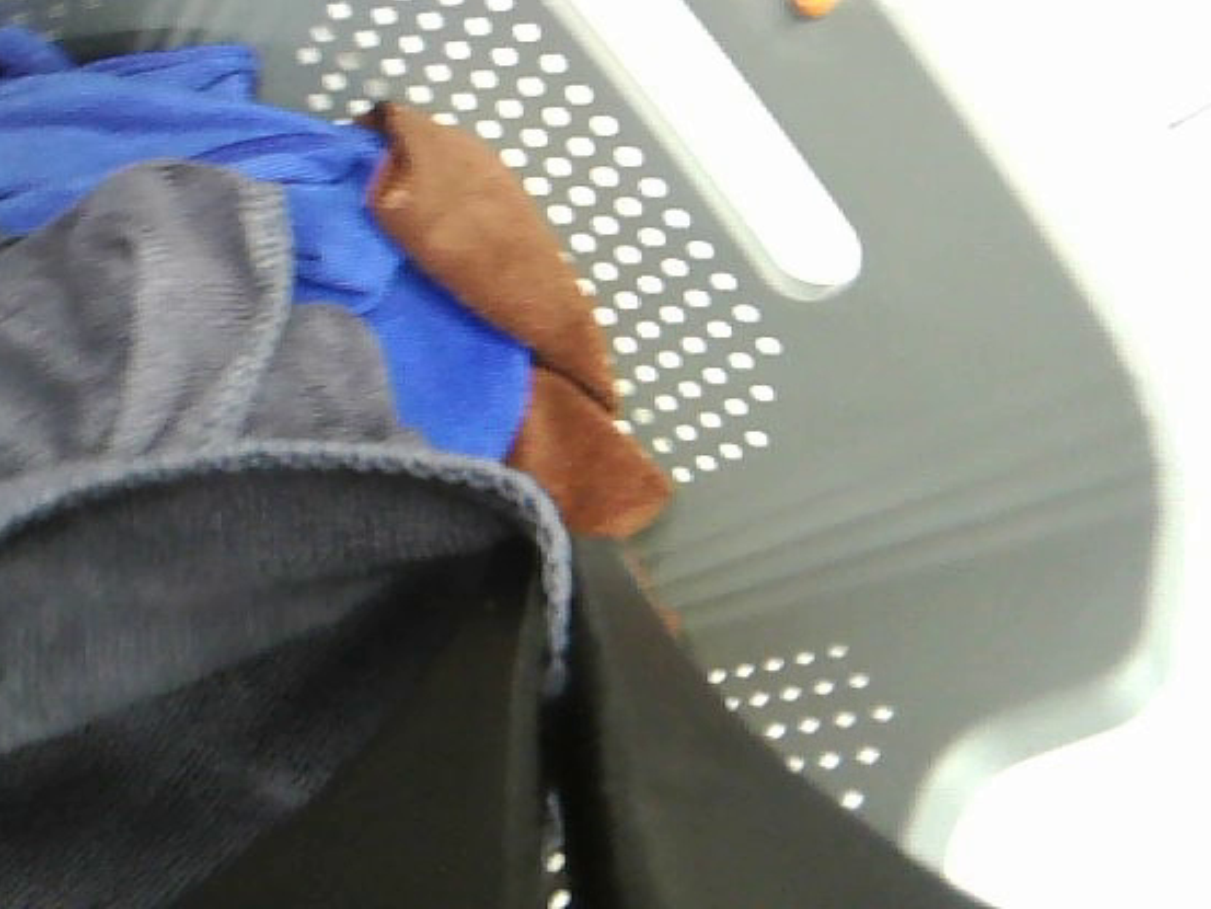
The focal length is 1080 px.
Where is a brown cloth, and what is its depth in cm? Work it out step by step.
Pixel: (513, 274)
Opposite edges: (400, 106), (633, 532)
Size in pixels = sqrt((633 - 400)^2 + (532 - 106)^2) = 486 px
Real size: about 13.6 cm
Distance = focal length * real size / size in pixels = 1080 * 13.6 / 486 = 30.2 cm
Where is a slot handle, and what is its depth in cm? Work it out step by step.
Pixel: (697, 90)
Opposite edges: (650, 130), (734, 63)
Size in pixels = sqrt((734 - 650)^2 + (130 - 63)^2) = 107 px
Real size: about 2.8 cm
Distance = focal length * real size / size in pixels = 1080 * 2.8 / 107 = 28.3 cm
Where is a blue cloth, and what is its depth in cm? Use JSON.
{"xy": [49, 143], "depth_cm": 25.3}
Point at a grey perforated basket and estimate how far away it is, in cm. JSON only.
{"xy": [905, 428], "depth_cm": 26.3}
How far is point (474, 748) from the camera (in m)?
0.08
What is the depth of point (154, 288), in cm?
18.9
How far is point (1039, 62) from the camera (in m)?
0.74
